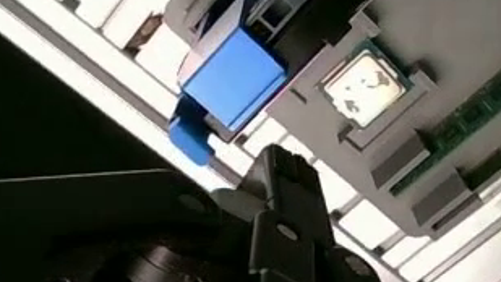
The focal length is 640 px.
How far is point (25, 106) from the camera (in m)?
1.256
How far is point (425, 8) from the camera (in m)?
0.328
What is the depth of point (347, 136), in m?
0.358
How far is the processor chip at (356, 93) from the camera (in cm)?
32.9
